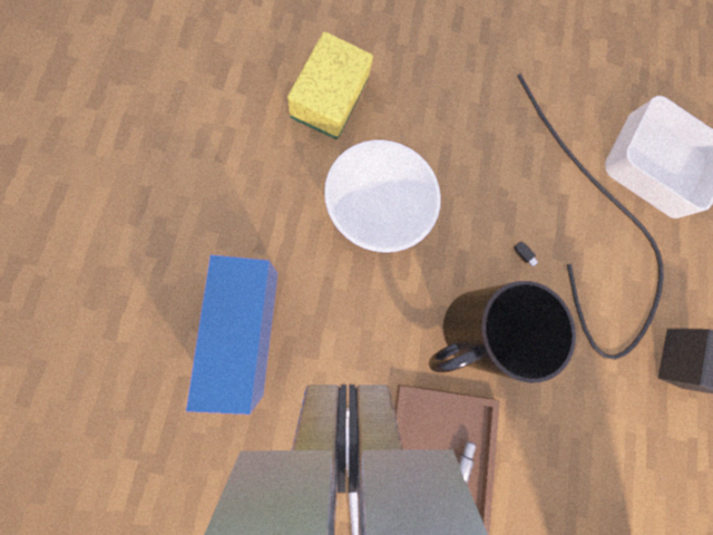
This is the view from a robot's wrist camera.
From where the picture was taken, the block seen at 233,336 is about 24.9 centimeters away.
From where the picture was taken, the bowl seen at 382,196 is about 34.9 centimeters away.
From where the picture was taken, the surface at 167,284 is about 31.2 centimeters away.
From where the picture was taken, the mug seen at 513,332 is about 34.2 centimeters away.
